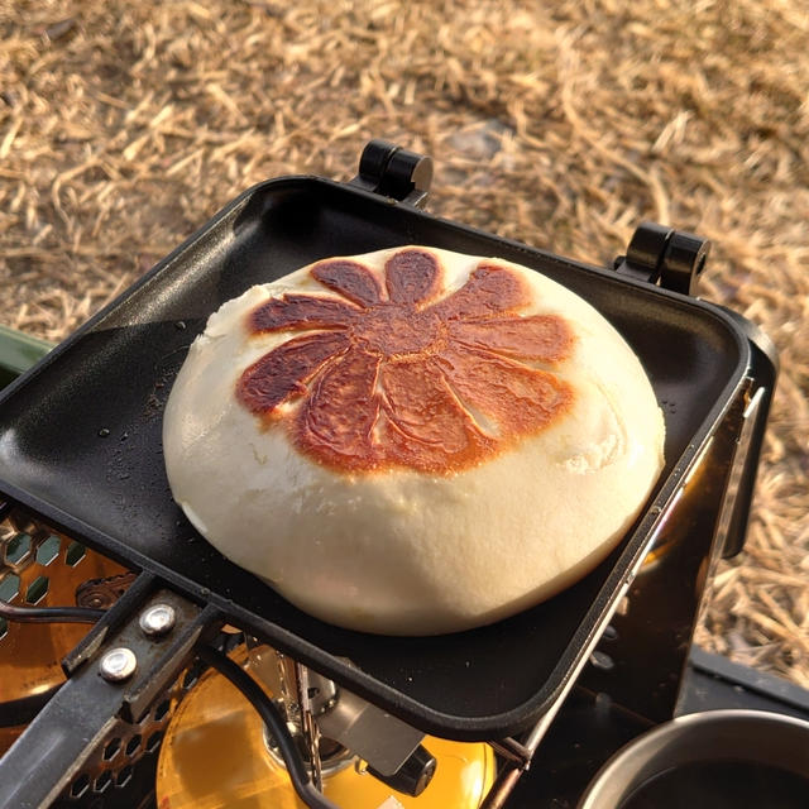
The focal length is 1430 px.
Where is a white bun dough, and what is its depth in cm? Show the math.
Pixel: (398, 502)
Opposite edges: (167, 460), (660, 456)
Span in pixels = √((660 − 167)² + (460 − 456)²) = 493 px
Actual span ≈ 11.5 cm
Distance = focal length × actual span ÷ span in pixels = 1430 × 11.5 ÷ 493 = 33.4 cm
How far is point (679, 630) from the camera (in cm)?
43.2
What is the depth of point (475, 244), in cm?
41.7
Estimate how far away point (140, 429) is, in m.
0.383
